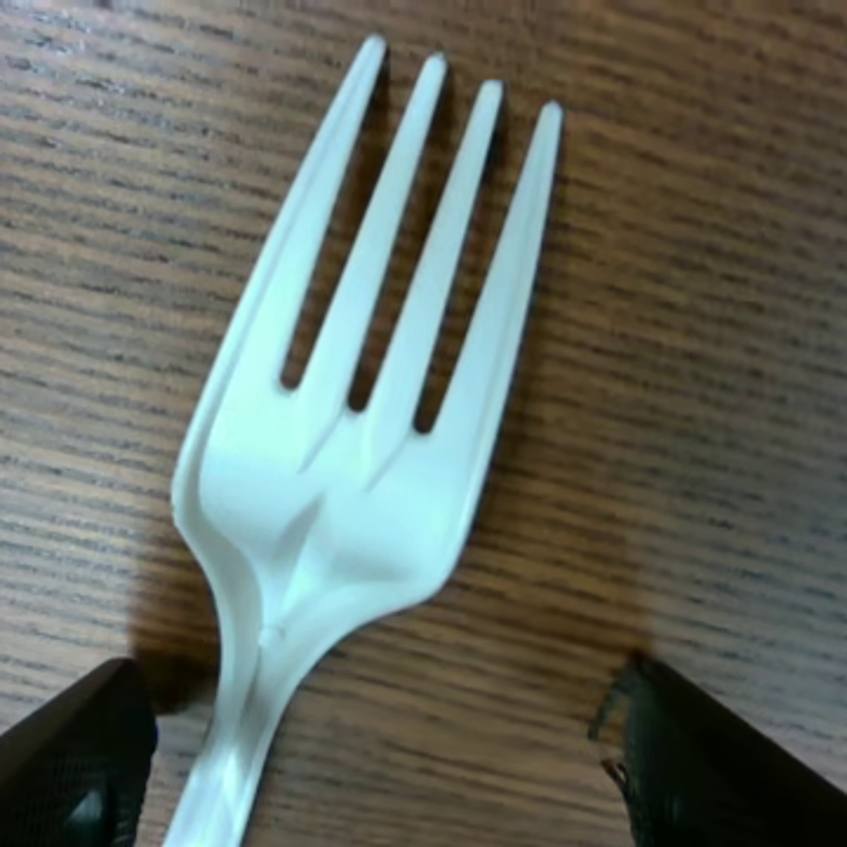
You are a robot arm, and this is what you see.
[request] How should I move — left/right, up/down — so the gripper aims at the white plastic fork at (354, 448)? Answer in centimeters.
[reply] You'd go 0 centimetres left and 3 centimetres up.
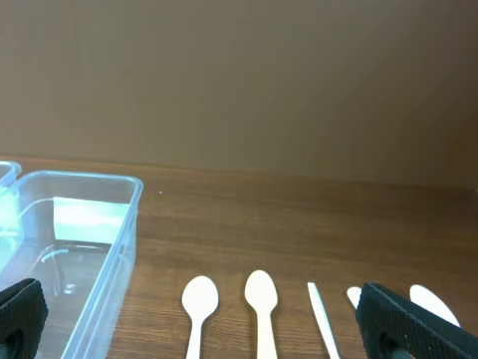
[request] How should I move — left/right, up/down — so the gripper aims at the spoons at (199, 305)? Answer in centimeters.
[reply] You'd go 0 centimetres left and 18 centimetres down.
